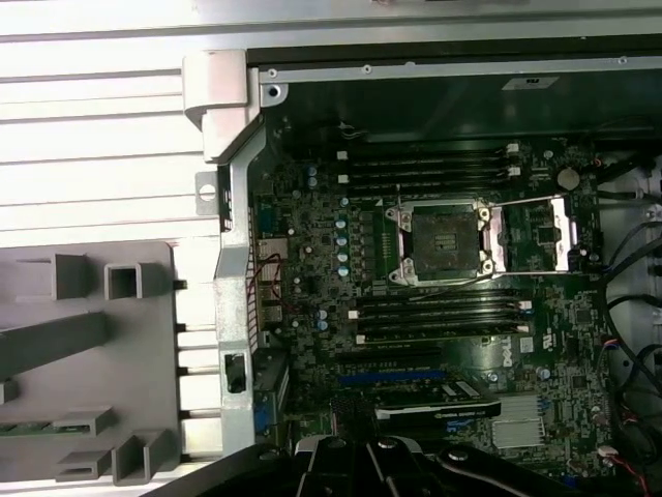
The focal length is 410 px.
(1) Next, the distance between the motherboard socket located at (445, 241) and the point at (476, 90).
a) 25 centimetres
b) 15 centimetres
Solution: b) 15 centimetres
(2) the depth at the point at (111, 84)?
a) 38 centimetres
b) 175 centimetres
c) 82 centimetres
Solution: a) 38 centimetres
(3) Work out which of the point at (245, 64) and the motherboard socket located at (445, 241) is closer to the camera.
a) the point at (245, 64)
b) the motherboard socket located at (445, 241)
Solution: a) the point at (245, 64)
